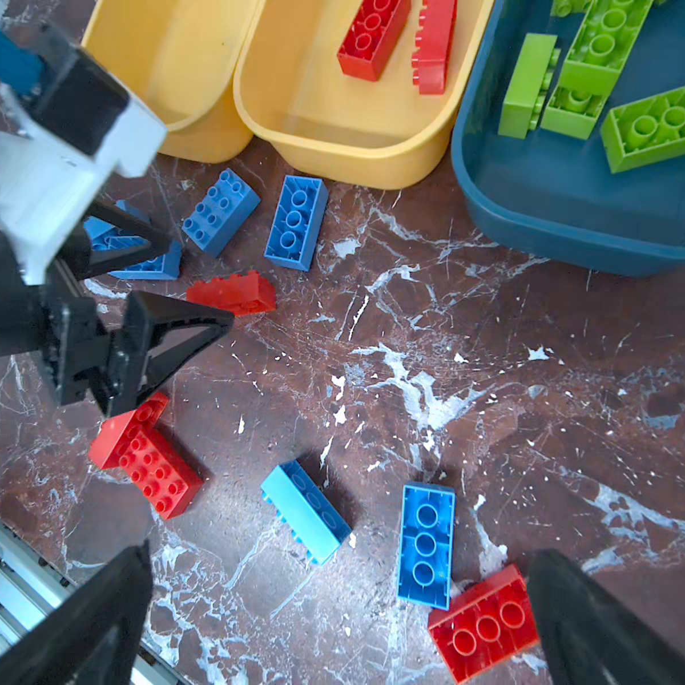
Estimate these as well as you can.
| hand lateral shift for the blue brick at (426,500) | right 0.062 meters |
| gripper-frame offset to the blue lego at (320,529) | left 0.007 meters, down 0.124 meters, forward 0.111 meters |
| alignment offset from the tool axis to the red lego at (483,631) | right 0.090 meters, down 0.155 meters |
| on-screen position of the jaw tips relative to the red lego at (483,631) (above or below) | above |
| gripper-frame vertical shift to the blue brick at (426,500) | down 0.109 meters |
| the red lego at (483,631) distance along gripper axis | 0.069 meters |
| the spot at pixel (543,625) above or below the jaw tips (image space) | below |
